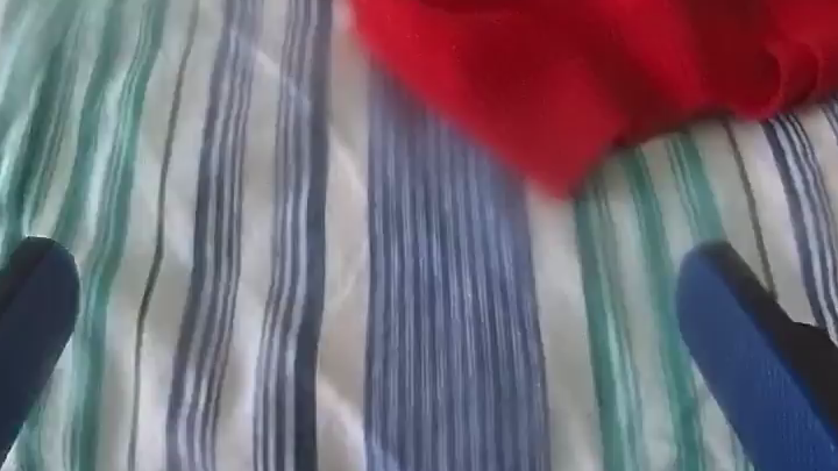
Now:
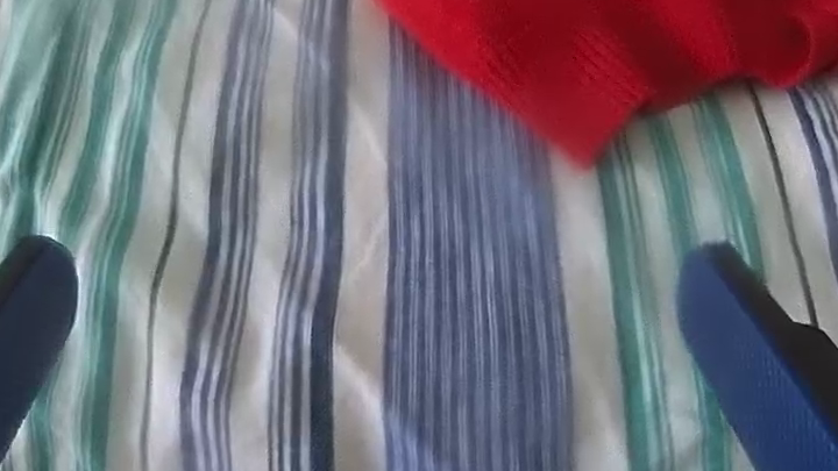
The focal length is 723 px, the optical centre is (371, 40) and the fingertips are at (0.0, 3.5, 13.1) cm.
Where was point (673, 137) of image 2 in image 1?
[647, 169]
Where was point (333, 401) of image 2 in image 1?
[316, 428]
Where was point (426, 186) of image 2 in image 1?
[405, 219]
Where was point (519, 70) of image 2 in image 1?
[497, 105]
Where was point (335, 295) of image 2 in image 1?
[318, 325]
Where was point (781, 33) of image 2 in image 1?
[754, 65]
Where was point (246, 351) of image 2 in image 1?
[230, 380]
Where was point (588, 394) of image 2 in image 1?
[564, 420]
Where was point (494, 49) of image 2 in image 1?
[472, 84]
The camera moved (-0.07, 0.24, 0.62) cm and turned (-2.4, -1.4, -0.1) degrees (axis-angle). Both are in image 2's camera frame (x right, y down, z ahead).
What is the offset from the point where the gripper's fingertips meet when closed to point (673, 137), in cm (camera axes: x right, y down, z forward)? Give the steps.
Match in image 1: (647, 169)
Lens distortion: too large to triangulate
Depth ≈ 22.4 cm
Right of the camera ≈ 10.0 cm
Down from the camera ≈ 3.2 cm
Offset = (right, down, depth) - fingertips = (10.0, 3.2, 22.4) - (0.0, 3.5, 13.1) = (10.0, -0.3, 9.3) cm
Would closing now pinch that exact spot? no
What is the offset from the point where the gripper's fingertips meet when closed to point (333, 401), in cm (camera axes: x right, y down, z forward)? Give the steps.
Match in image 1: (316, 428)
Lens distortion: too large to triangulate
Depth ≈ 18.5 cm
Right of the camera ≈ -1.1 cm
Down from the camera ≈ 10.2 cm
Offset = (right, down, depth) - fingertips = (-1.1, 10.2, 18.5) - (0.0, 3.5, 13.1) = (-1.1, 6.7, 5.4) cm
Would closing now pinch that exact spot? no
